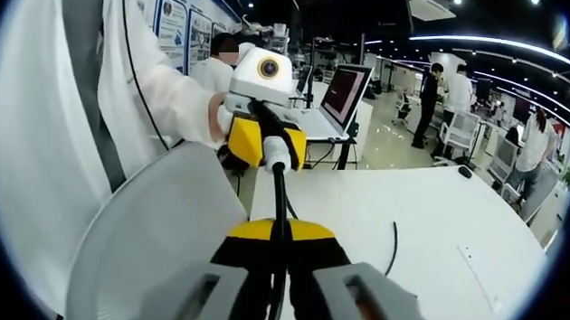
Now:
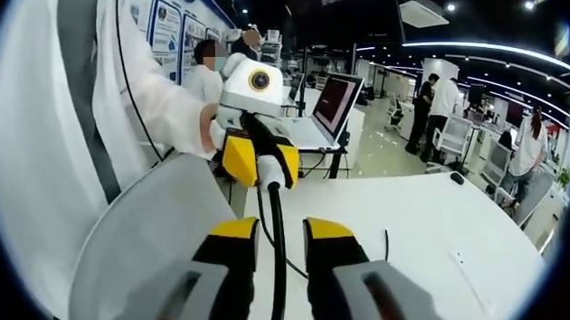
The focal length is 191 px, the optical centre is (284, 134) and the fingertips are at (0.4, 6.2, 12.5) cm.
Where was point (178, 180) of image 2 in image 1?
[186, 169]
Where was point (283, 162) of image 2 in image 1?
[290, 144]
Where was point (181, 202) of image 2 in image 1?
[189, 192]
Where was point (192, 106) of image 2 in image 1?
[200, 96]
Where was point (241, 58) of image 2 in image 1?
[249, 47]
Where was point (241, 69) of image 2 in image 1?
[250, 57]
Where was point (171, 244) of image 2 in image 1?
[178, 239]
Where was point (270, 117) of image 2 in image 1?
[278, 105]
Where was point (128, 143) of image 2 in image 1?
[134, 132]
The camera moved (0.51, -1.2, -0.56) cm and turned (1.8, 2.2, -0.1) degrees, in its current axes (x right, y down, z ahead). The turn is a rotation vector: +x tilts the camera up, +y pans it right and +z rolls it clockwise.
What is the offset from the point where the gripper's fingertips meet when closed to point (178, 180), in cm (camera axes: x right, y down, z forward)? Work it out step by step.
Same point in image 1: (186, 169)
Lens distortion: too large to triangulate
Depth by eye ≈ 29.0 cm
Right of the camera ≈ -18.5 cm
Down from the camera ≈ 8.1 cm
From the fingertips = (right, down, depth) - fingertips = (-18.5, 8.1, 29.0) - (0.4, 6.2, 12.5) = (-18.9, 1.9, 16.5) cm
Between the fingers? no
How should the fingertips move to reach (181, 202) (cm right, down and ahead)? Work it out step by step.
Same point in image 1: (189, 192)
Lens distortion: too large to triangulate
Depth by eye ≈ 28.1 cm
Right of the camera ≈ -17.8 cm
Down from the camera ≈ 11.8 cm
From the fingertips = (right, down, depth) - fingertips = (-17.8, 11.8, 28.1) - (0.4, 6.2, 12.5) = (-18.2, 5.6, 15.6) cm
Between the fingers? no
